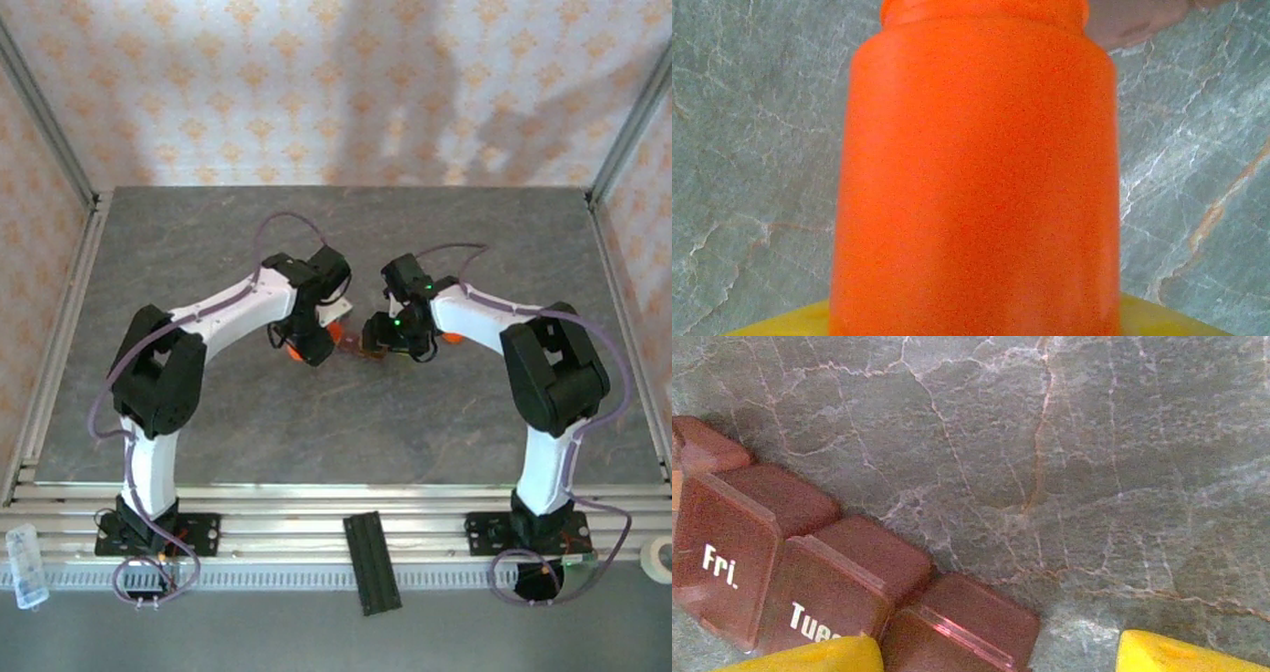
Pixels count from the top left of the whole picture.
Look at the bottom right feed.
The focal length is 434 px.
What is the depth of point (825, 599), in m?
0.090
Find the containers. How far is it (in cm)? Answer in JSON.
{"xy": [834, 597], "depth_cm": 8.9}
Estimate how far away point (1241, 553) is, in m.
0.083
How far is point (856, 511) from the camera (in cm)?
11.1
